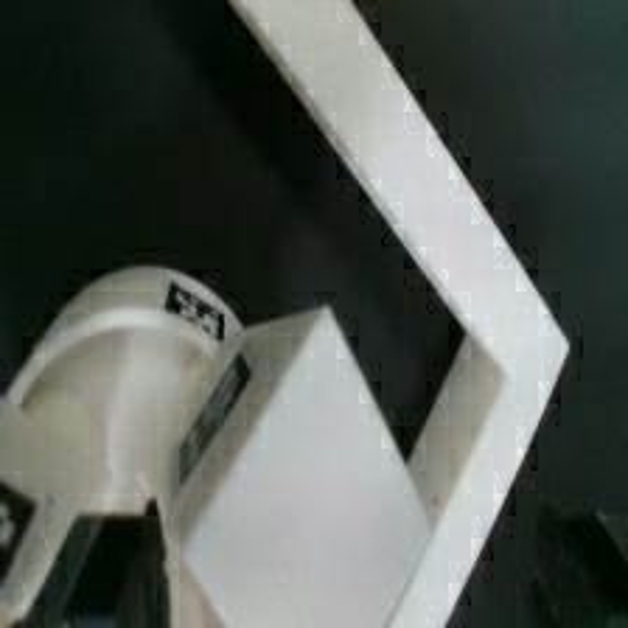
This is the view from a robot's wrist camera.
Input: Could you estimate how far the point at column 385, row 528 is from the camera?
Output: 3.4 in
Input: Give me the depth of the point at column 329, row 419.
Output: 3.2 in
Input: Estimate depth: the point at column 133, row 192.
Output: 6.3 in
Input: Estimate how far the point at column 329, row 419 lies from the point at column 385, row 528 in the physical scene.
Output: 0.7 in
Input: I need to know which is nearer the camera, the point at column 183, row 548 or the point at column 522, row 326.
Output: the point at column 183, row 548
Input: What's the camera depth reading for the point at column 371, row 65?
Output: 5.4 in
